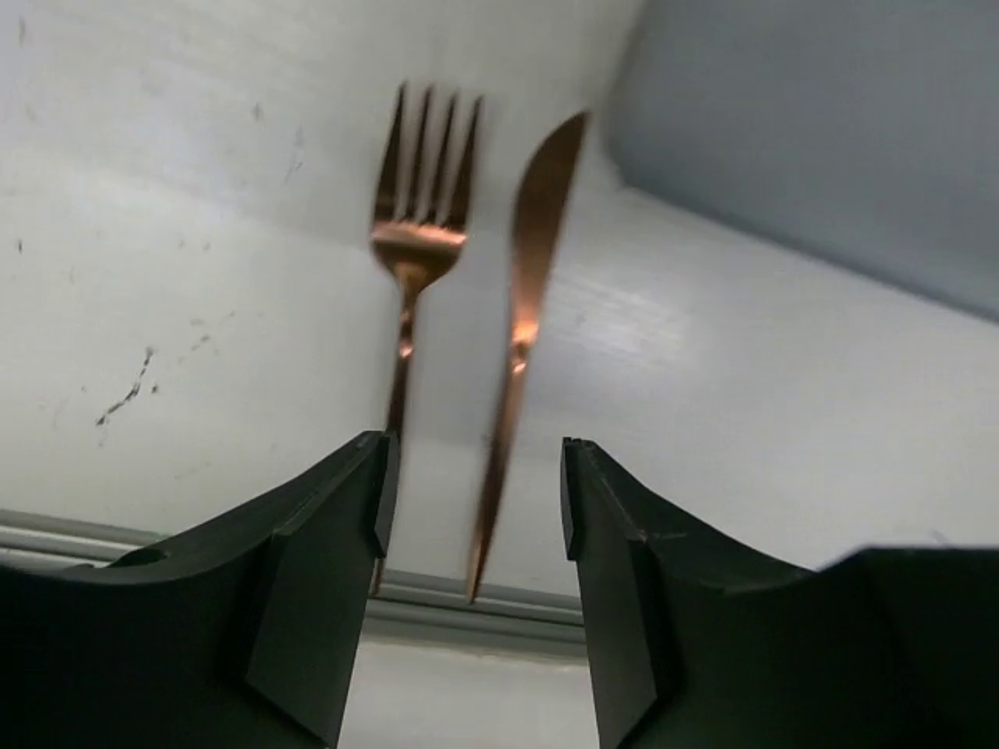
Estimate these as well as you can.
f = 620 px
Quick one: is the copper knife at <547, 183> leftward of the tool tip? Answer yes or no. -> no
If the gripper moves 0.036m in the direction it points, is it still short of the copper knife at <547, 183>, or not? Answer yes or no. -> yes
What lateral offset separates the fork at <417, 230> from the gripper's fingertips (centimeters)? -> Something like 1.8cm left.
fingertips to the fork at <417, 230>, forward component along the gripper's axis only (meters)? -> Around 0.063m forward.
